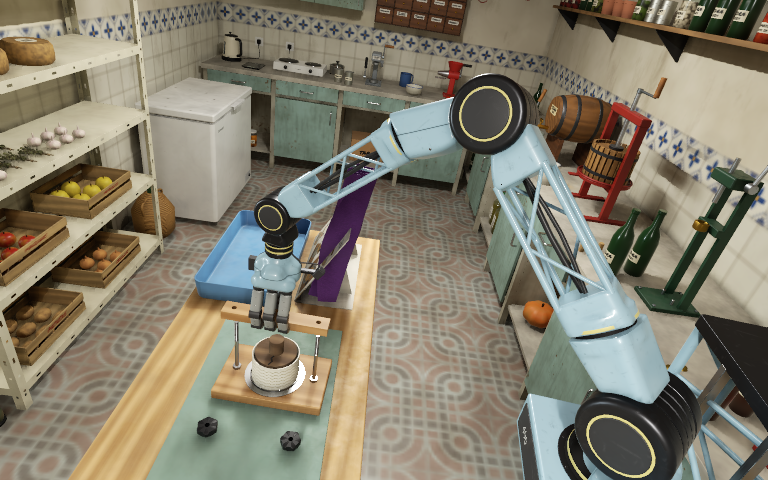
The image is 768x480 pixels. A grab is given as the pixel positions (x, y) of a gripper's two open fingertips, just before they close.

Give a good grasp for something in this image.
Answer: [[275, 445], [304, 445]]

